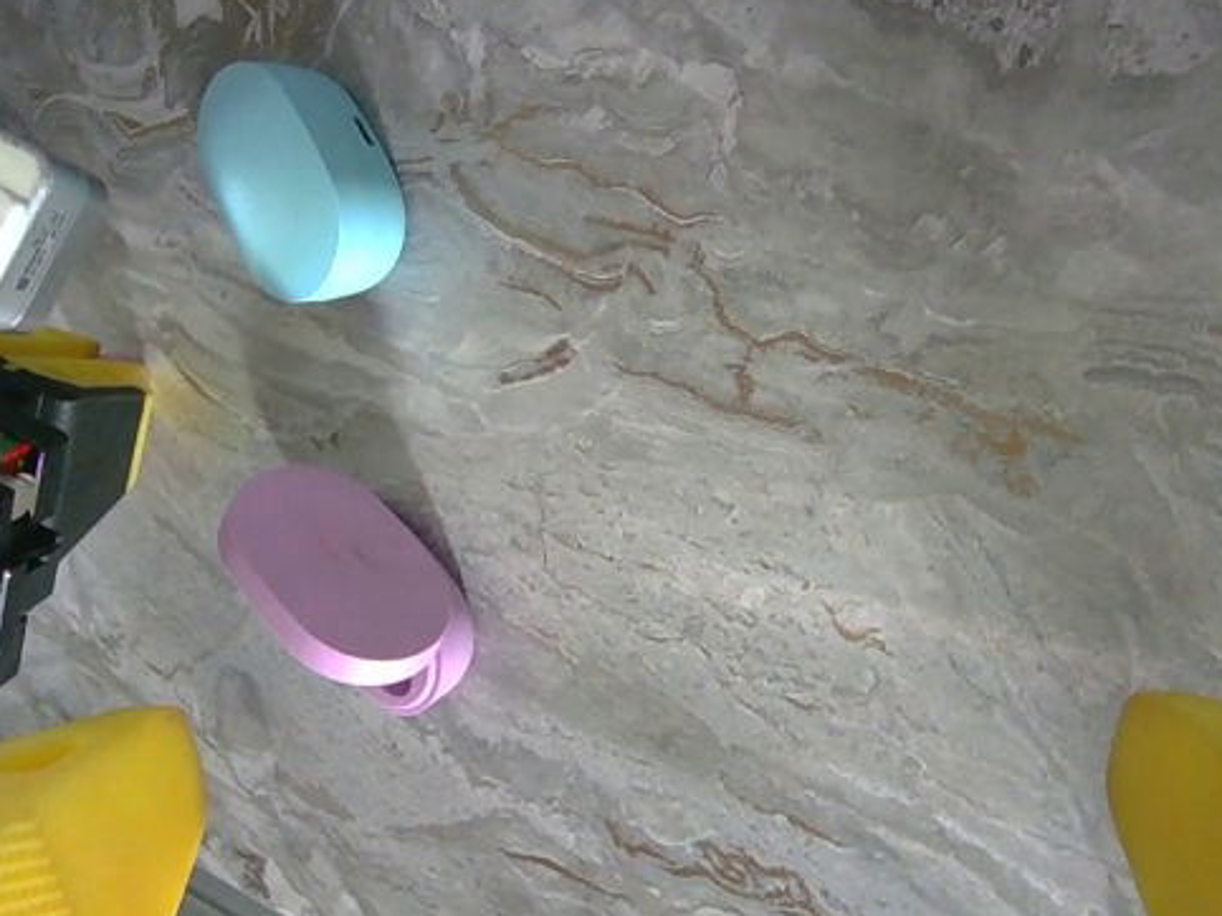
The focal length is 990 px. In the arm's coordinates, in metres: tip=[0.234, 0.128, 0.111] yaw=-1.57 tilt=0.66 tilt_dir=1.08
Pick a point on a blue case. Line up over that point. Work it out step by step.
Blue case: at (302, 183)
Going straight down, the gripper lands at: (968, 499)
Error right in the picture ~ -0.140 m
Error up in the picture ~ 0.059 m
Picture right, in the arm's axes = (cos(yaw), sin(yaw)) = (cos(-1.57), sin(-1.57)) = (0.001, -1.000)
Picture up, in the arm's axes = (-sin(yaw), cos(yaw)) = (1.000, 0.001)
Move = error right * picture right + error up * picture up = -0.140 * (0.001, -1.000) + 0.059 * (1.000, 0.001) = (0.059, 0.140) m
Goal = tip + move = (0.234, 0.128) + (0.059, 0.140) = (0.293, 0.268) m
Distance to move = sqrt(0.059**2 + 0.140**2) = 0.152 m
Lined up to begin with (within 0.02 m)? 0.152 >= 0.02, so no
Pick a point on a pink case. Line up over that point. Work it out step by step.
Pink case: at (340, 590)
Going straight down, the gripper lands at: (968, 499)
Error right in the picture ~ -0.123 m
Error up in the picture ~ -0.029 m
Picture right, in the arm's axes = (cos(yaw), sin(yaw)) = (cos(-1.57), sin(-1.57)) = (0.001, -1.000)
Picture up, in the arm's axes = (-sin(yaw), cos(yaw)) = (1.000, 0.001)
Move = error right * picture right + error up * picture up = -0.123 * (0.001, -1.000) + (-0.029) * (1.000, 0.001) = (-0.029, 0.123) m
Goal = tip + move = (0.234, 0.128) + (-0.029, 0.123) = (0.205, 0.251) m
Distance to move = sqrt((-0.029)**2 + 0.123**2) = 0.126 m
Lined up to begin with (within 0.02 m)? 0.126 >= 0.02, so no
